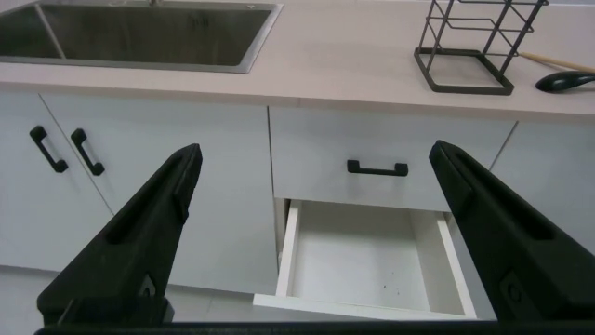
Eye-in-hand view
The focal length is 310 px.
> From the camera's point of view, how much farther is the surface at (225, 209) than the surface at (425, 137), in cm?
15.8cm
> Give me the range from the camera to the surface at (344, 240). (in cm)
72.2cm
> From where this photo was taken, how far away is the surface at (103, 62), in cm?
51.5cm
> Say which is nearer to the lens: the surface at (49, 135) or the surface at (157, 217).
the surface at (157, 217)
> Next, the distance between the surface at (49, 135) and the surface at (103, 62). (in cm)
17.2cm
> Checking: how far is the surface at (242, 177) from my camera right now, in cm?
56.5cm
